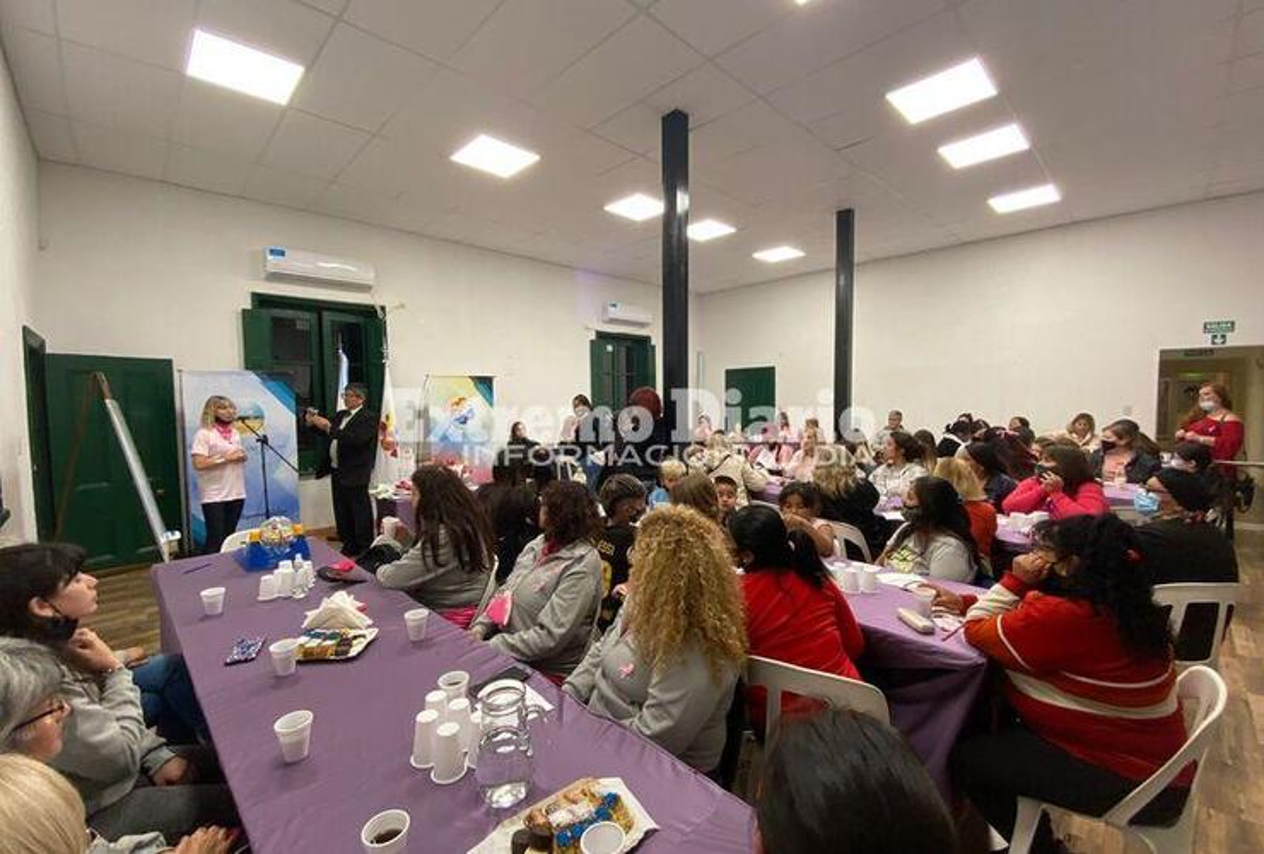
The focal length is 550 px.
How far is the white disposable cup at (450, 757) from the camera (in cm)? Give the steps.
Edge pixels: (452, 721), (446, 785)
Actual span: about 13.9 cm
Span in pixels = sqrt((452 - 446)^2 + (785 - 721)^2) = 64 px
Depth = focal length * actual span / span in pixels = 550 * 13.9 / 64 = 119.5 cm
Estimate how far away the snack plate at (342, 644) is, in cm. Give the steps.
Edge pixels: (298, 642), (377, 638)
Actual span: about 26.6 cm
Span in pixels = sqrt((377 - 298)^2 + (642 - 638)^2) = 79 px
Depth = focal length * actual span / span in pixels = 550 * 26.6 / 79 = 185.2 cm
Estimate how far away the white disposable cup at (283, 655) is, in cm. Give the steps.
Edge pixels: (283, 638), (283, 677)
Actual span: about 11.7 cm
Span in pixels = 677 - 638 = 39 px
Depth = focal length * actual span / span in pixels = 550 * 11.7 / 39 = 165.0 cm
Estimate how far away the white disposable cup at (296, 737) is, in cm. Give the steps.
Edge pixels: (293, 710), (293, 764)
Actual span: about 12.3 cm
Span in pixels = 764 - 710 = 54 px
Depth = focal length * actual span / span in pixels = 550 * 12.3 / 54 = 125.3 cm
